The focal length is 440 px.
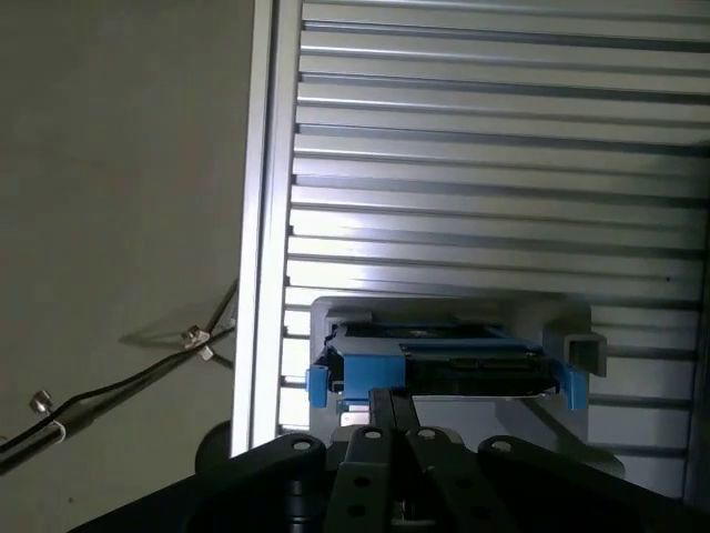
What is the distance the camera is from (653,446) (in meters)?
0.342

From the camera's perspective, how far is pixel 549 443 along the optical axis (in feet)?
0.774

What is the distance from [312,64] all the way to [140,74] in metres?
1.053

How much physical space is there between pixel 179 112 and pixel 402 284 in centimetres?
105.7

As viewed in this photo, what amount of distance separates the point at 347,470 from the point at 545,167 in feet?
1.030

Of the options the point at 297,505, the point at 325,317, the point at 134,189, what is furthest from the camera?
the point at 134,189

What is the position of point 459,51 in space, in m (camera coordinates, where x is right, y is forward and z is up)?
(0.083, 0.342, 0.173)

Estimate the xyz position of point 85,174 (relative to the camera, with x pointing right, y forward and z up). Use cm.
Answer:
(-72.3, 117.1, 26.3)

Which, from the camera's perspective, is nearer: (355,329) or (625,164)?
(355,329)

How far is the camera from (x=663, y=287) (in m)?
0.344

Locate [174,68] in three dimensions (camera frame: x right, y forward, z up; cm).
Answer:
(-48.1, 116.6, 54.7)

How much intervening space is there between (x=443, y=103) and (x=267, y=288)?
0.199m

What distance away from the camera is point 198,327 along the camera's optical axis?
1.155m

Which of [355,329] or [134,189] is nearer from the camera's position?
[355,329]

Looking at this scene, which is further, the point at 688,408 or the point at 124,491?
the point at 124,491

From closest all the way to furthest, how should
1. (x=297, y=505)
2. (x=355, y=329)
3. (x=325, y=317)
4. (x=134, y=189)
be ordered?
(x=297, y=505)
(x=355, y=329)
(x=325, y=317)
(x=134, y=189)

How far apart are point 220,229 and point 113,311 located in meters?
0.362

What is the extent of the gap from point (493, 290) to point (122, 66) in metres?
1.245

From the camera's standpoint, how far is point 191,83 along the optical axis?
116.3cm

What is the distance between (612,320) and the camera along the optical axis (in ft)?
1.129

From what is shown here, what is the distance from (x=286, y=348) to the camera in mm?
348

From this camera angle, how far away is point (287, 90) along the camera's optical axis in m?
0.347

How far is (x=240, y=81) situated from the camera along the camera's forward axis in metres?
1.157
